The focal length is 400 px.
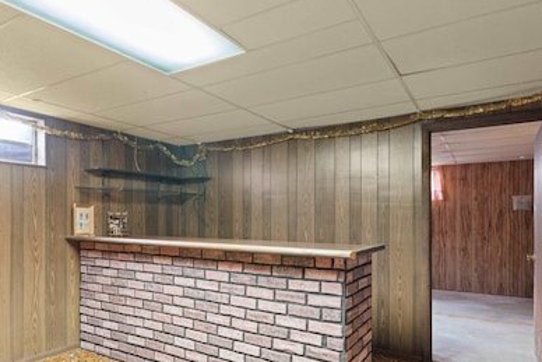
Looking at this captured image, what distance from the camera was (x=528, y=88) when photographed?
314 centimetres

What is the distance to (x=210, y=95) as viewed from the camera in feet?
9.92

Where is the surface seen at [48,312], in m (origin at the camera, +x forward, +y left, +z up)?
(3.28, 2.02, -1.19)

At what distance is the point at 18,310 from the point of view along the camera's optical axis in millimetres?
3056

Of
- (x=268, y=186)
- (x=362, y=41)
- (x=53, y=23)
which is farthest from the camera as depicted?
(x=268, y=186)

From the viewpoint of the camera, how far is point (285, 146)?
4.33 metres

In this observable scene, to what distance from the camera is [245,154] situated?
455 centimetres

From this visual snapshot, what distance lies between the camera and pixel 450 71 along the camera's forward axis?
2.73 m

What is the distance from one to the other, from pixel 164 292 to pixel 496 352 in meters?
3.34

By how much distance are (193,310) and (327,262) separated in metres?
1.17

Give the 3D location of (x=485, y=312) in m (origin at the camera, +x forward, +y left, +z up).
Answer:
(5.93, -3.04, -1.92)

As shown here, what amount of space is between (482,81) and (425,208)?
116 centimetres

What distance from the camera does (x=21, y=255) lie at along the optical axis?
311cm

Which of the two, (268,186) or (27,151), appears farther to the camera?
(268,186)

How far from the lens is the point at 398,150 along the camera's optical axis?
3803mm

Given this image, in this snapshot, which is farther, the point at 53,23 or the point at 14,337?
the point at 14,337

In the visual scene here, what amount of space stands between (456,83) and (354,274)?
151cm

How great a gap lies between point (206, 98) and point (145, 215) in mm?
1909

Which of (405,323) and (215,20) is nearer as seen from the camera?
(215,20)

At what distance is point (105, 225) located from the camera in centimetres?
389

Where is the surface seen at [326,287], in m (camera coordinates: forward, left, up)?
(2.39, -0.32, -0.65)

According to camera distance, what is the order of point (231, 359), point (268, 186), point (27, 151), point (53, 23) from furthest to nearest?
1. point (268, 186)
2. point (27, 151)
3. point (231, 359)
4. point (53, 23)

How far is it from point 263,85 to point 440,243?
20.3 feet
